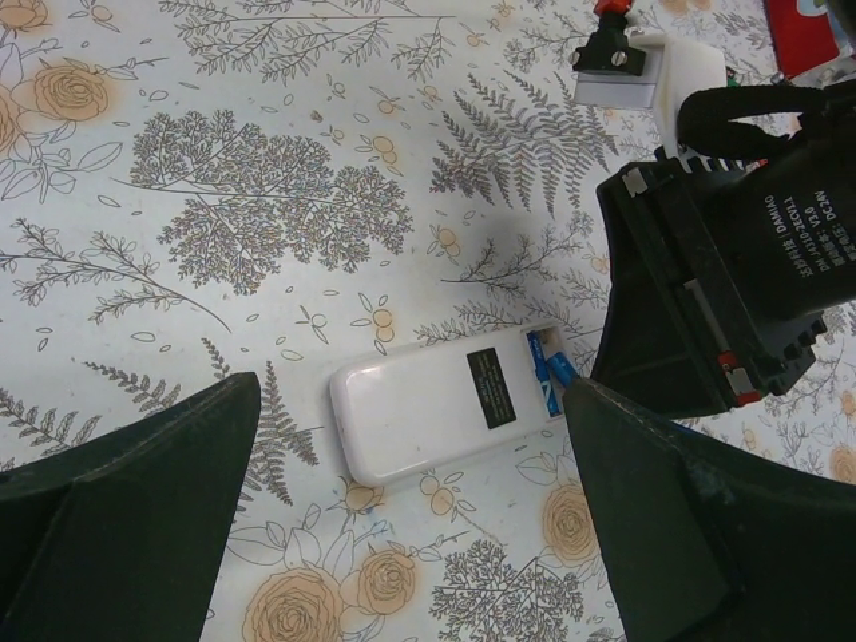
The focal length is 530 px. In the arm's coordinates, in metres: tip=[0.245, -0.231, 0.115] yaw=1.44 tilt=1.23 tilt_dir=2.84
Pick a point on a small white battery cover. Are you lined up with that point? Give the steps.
Small white battery cover: pixel (417, 408)
Going straight down, the gripper lands at: (317, 425)
Offset right in the image ≈ 0.039 m
Offset up in the image ≈ 0.008 m
Image right, in the arm's axes = (cos(yaw), sin(yaw)) = (cos(1.44), sin(1.44)) = (0.130, 0.991)
Image up, in the arm's axes = (-sin(yaw), cos(yaw)) = (-0.991, 0.130)
Move = offset right * image right + offset up * image up = 0.039 * (0.130, 0.991) + 0.008 * (-0.991, 0.130) = (-0.003, 0.040) m
Goal = tip + move = (0.245, -0.231) + (-0.003, 0.040) = (0.242, -0.191) m
Distance to move = sqrt((-0.003)^2 + 0.040^2) = 0.040 m
Lined up (within 0.02 m)? 0.040 >= 0.02, so no
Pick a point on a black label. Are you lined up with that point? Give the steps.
Black label: pixel (491, 388)
Going straight down, the gripper lands at: (317, 425)
Offset right in the image ≈ 0.078 m
Offset up in the image ≈ 0.020 m
Image right, in the arm's axes = (cos(yaw), sin(yaw)) = (cos(1.44), sin(1.44)) = (0.130, 0.991)
Image up, in the arm's axes = (-sin(yaw), cos(yaw)) = (-0.991, 0.130)
Move = offset right * image right + offset up * image up = 0.078 * (0.130, 0.991) + 0.020 * (-0.991, 0.130) = (-0.010, 0.080) m
Goal = tip + move = (0.245, -0.231) + (-0.010, 0.080) = (0.235, -0.151) m
Distance to move = sqrt((-0.010)^2 + 0.080^2) = 0.081 m
Lined up (within 0.02 m)? 0.081 >= 0.02, so no
